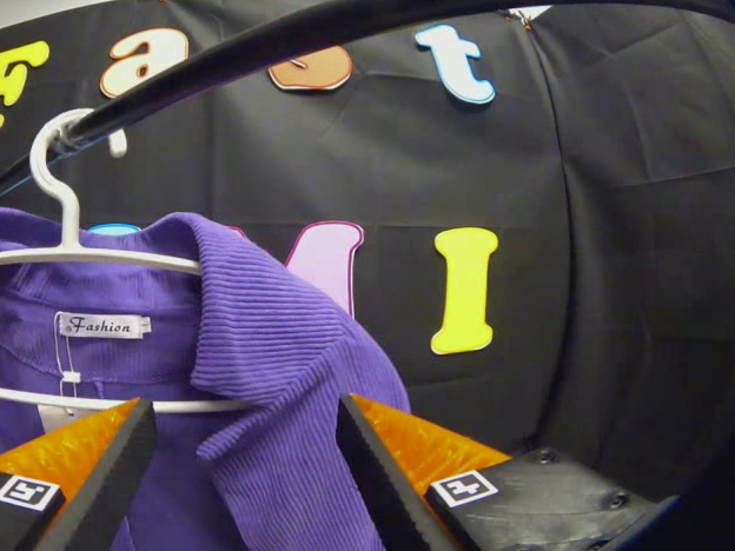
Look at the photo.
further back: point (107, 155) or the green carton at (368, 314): can't see any green carton
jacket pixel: (264, 351)
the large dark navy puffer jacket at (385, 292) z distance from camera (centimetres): no large dark navy puffer jacket visible
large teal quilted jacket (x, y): can't see any large teal quilted jacket
